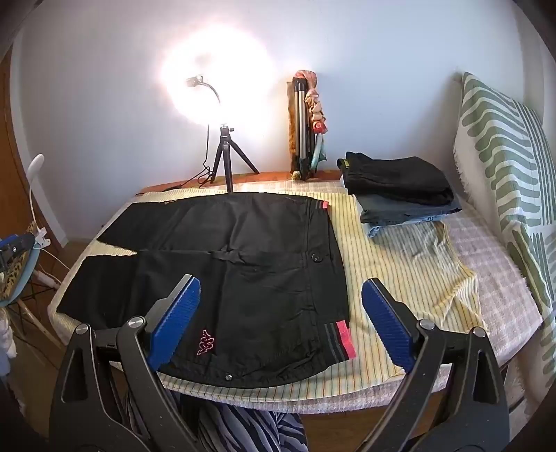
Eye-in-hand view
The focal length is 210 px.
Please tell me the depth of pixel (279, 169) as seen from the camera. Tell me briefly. Approximately 0.687 m.
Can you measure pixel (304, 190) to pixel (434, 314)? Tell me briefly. Close to 0.435 m.
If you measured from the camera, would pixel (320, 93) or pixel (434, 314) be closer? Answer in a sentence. Pixel (434, 314) is closer to the camera.
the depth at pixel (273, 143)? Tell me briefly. Close to 0.635 m.
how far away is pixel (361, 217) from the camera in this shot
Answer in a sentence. I'd estimate 0.363 m.
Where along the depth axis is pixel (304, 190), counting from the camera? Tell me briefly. Close to 0.573 m.
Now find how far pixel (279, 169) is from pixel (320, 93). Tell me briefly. About 0.276 m, straight-line.
